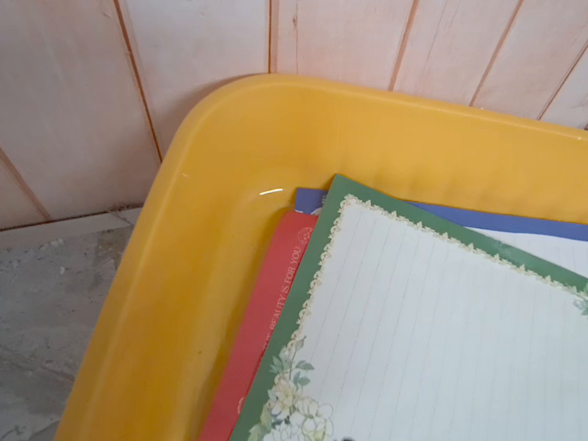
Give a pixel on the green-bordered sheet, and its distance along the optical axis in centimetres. (x=487, y=360), 19 cm
